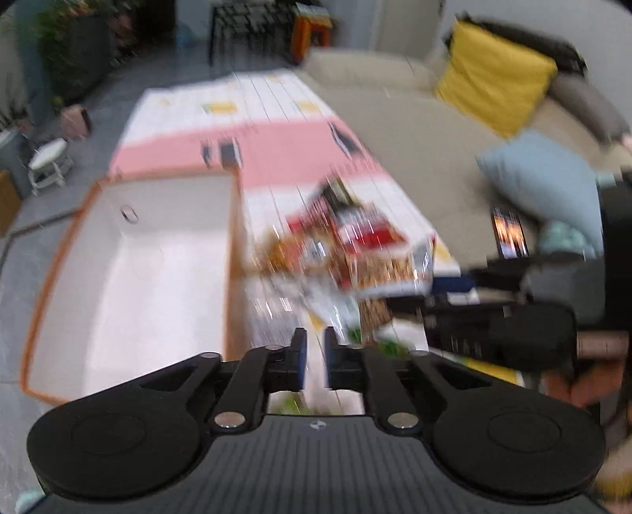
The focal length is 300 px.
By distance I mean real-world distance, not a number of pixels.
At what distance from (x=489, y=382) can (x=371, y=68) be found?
49.75 inches

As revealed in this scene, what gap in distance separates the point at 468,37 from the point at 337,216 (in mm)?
1029

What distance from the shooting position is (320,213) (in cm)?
42.5

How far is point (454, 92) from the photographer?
3.102 ft

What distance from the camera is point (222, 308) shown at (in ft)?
1.138

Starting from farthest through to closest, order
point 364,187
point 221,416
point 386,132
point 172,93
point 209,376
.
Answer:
point 172,93
point 386,132
point 364,187
point 209,376
point 221,416

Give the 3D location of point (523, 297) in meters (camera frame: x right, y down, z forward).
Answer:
(0.105, 0.017, 0.123)

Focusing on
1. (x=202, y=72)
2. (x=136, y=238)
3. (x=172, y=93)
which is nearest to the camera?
(x=136, y=238)

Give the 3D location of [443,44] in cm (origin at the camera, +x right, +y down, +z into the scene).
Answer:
(59.9, -104.8, 101.1)

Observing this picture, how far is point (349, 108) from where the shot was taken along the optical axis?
0.784 m

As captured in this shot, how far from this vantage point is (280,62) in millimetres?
2582

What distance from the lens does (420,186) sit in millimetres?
570

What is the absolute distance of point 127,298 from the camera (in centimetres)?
33.4

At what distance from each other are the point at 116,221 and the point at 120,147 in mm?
364

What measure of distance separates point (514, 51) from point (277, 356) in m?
1.201

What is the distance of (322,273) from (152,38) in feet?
19.583

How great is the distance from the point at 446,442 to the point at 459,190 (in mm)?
633

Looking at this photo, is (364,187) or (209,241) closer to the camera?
(209,241)

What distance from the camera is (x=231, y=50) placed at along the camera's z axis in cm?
300.0

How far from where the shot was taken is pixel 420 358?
9.1 centimetres

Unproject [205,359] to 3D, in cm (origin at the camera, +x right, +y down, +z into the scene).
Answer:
(-3.8, 3.2, 9.1)

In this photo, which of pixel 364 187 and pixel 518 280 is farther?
pixel 364 187

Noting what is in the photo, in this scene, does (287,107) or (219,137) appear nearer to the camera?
(219,137)
